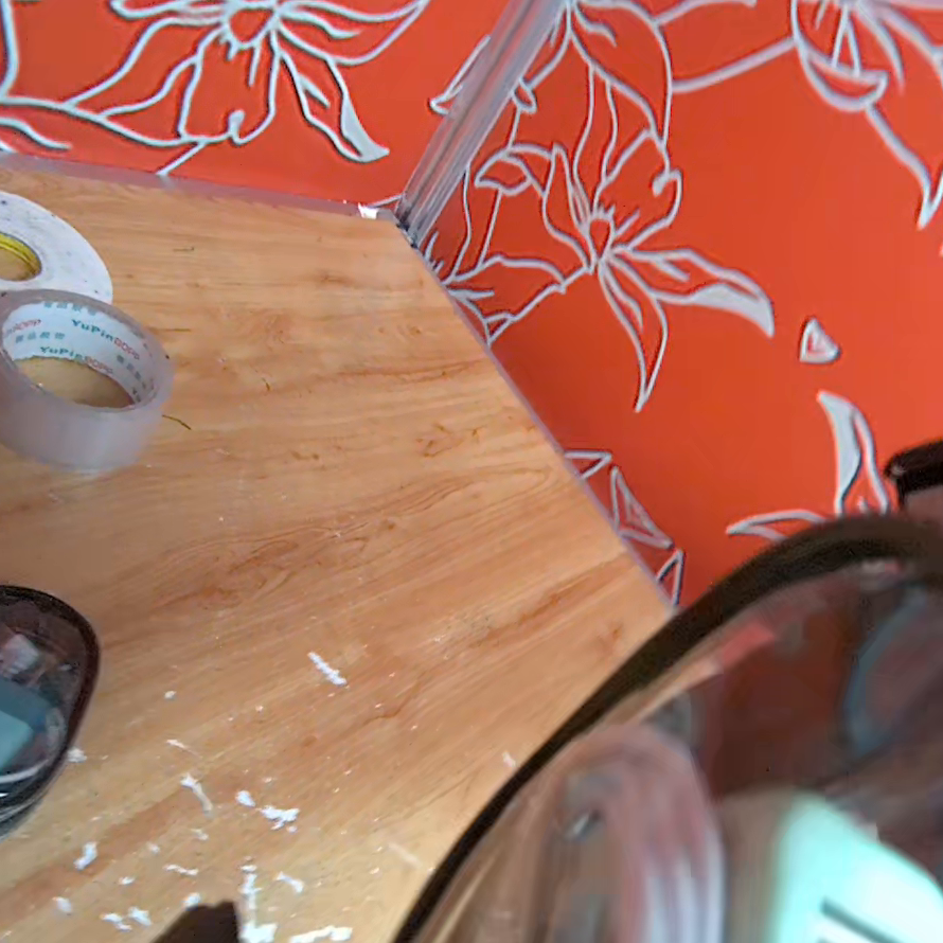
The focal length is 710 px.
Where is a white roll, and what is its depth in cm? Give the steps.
Pixel: (41, 322)
Edges: (48, 462), (88, 298)
Span in pixels = √((88 - 48)² + (462 - 298)²) = 169 px
Actual span ≈ 10.1 cm
Distance from the camera = focal length × actual span / span in pixels = 710 × 10.1 / 169 = 42.4 cm
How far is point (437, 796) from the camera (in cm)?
45.3
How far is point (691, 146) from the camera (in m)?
0.713
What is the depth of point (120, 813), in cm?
34.0
